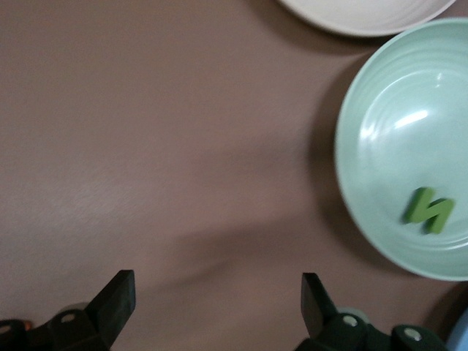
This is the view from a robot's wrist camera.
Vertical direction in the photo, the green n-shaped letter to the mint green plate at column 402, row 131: up.
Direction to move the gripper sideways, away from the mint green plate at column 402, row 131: left.
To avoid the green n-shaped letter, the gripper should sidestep left.
